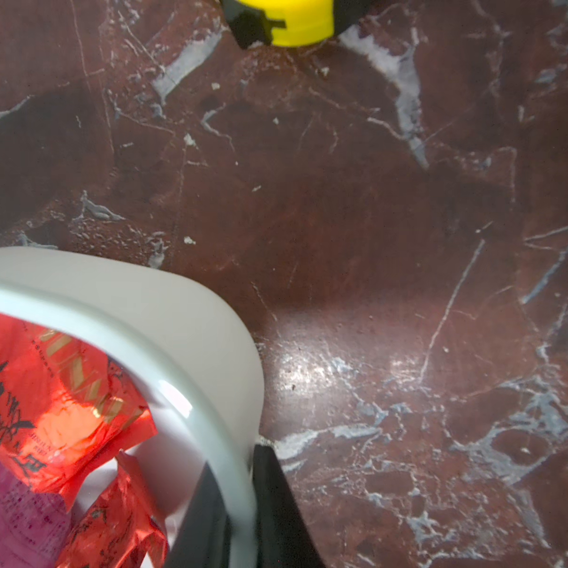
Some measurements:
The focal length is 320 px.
gripper line to the tape measure, vertical (wrist cam) = up 110 mm
required lateral move for the red tea bag located at (116,535) = left
the tape measure L-R distance from jaws = right 10 mm
the red tea bag located at (116,535) observed depth = 140 mm
forward distance from the jaw tips along the approach axis to the tape measure = 60 mm
